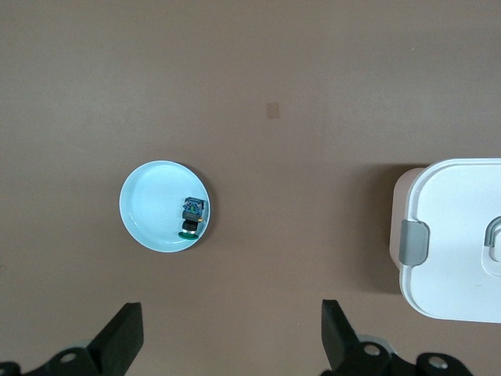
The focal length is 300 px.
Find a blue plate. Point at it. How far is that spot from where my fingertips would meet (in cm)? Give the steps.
Where the fingertips would meet: pixel (234, 306), depth ≈ 16.4 cm
Blue plate: pixel (153, 193), depth ≈ 60.1 cm
Ahead = object depth - fingertip depth = 60.1 - 16.4 = 43.7 cm
Right of the fingertips ≈ -18.7 cm
Down from the fingertips ≈ -5.7 cm
Straight-line distance = √(ahead² + right² + down²) = √(43.7² + (-18.7)² + (-5.7)²) = 47.9 cm
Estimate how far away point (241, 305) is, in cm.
62.7
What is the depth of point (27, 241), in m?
0.651
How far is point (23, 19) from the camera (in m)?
0.574
